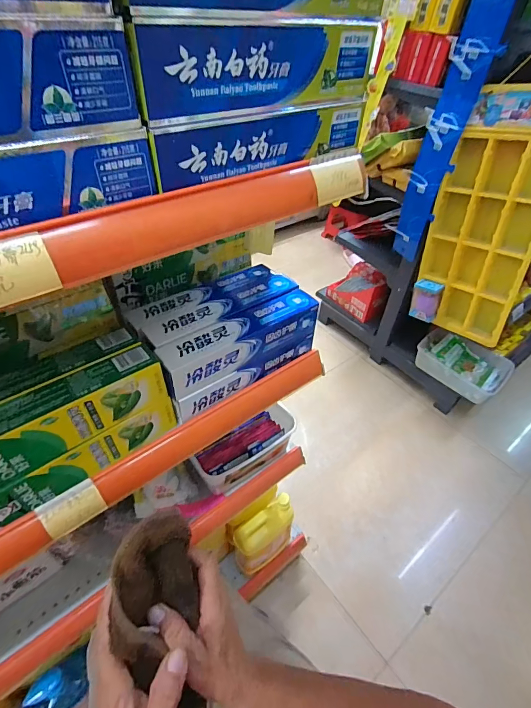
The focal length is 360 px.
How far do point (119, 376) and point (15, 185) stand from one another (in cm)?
21.3

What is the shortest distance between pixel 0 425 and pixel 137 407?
0.127m

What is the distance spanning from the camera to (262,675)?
0.306 metres

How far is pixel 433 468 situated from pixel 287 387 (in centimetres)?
94.8

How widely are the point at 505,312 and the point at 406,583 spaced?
81.5cm

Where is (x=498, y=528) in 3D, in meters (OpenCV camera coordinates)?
(0.647, 0.485, 1.007)

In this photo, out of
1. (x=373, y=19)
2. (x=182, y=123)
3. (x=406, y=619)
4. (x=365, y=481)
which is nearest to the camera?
(x=182, y=123)

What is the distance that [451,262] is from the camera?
3.762 ft

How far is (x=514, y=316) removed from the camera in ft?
3.863

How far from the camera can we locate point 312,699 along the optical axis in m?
0.304

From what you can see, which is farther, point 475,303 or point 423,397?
point 423,397

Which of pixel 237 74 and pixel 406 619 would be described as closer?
pixel 237 74

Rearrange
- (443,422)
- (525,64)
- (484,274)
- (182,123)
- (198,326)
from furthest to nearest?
1. (443,422)
2. (484,274)
3. (525,64)
4. (198,326)
5. (182,123)

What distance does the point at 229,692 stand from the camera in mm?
289

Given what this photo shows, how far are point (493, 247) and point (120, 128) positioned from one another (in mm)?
1077

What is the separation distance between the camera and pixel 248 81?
26.5 cm

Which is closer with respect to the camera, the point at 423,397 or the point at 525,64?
the point at 525,64

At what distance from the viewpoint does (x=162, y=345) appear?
0.434 metres

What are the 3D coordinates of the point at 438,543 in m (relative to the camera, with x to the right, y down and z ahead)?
(0.492, 0.537, 1.029)

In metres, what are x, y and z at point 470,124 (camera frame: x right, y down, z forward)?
(0.499, -0.558, 0.876)

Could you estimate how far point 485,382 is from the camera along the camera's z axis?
4.464 feet

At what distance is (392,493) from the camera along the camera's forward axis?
1.208 metres

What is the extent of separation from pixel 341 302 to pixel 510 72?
1133mm
